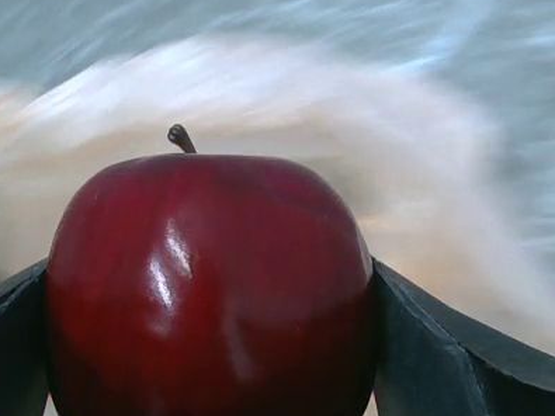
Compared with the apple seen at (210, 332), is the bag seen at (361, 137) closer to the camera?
no
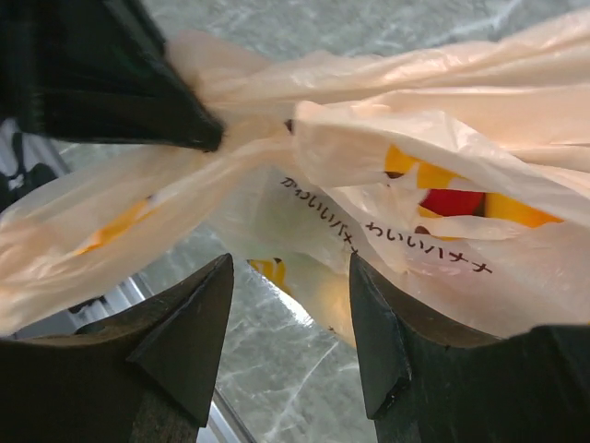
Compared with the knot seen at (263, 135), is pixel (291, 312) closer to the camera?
no
